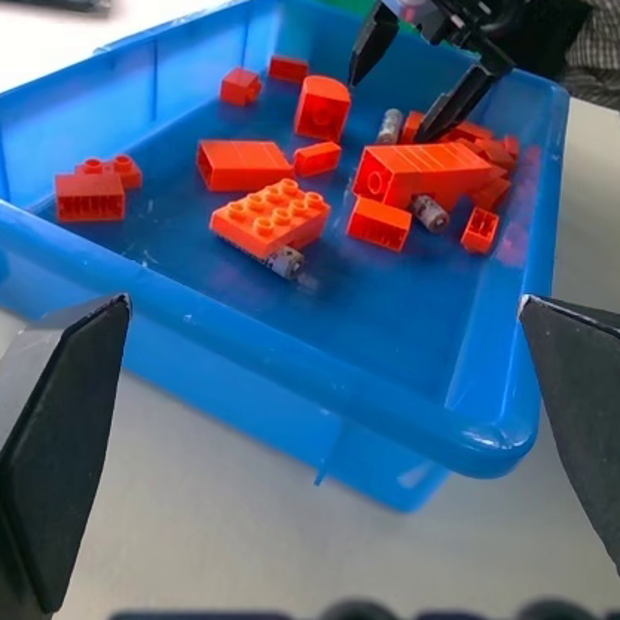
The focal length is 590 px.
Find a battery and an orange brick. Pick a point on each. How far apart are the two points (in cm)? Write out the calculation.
Battery: pixel (431, 216), depth: about 32.2 cm
Orange brick: pixel (280, 216), depth: about 26.7 cm
Offset across the image: about 8.3 cm
Depth offset = 32.2 - 26.7 = 5.5 cm
Straight-line distance = sqrt(offset across the image^2 + depth offset^2) = sqrt(8.3^2 + 5.5^2) = 10.0 cm
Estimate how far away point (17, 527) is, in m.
0.063
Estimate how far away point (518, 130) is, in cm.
42.4
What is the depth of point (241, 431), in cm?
20.8
